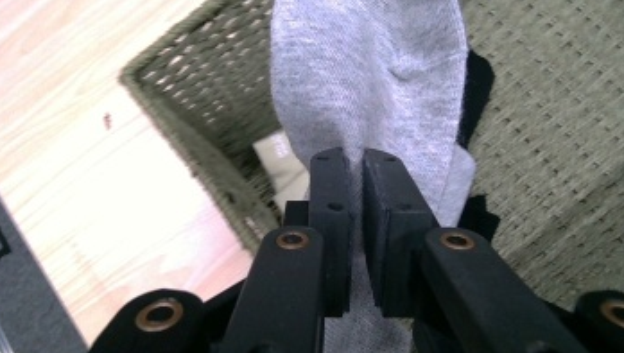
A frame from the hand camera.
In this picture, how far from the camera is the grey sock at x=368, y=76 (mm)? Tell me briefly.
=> Looking through the camera, the grey sock at x=368, y=76 is about 137mm away.
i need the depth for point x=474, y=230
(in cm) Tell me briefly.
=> Relative to the camera, point x=474, y=230 sits at a depth of 25.0cm.
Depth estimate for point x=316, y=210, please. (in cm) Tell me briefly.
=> Point x=316, y=210 lies at roughly 8.5cm from the camera.
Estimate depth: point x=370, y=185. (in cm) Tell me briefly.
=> Point x=370, y=185 appears at a camera distance of 10.2cm.
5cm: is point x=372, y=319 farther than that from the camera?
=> Yes.
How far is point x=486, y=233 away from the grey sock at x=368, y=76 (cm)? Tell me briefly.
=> Point x=486, y=233 and the grey sock at x=368, y=76 sit about 16.1cm from each other.
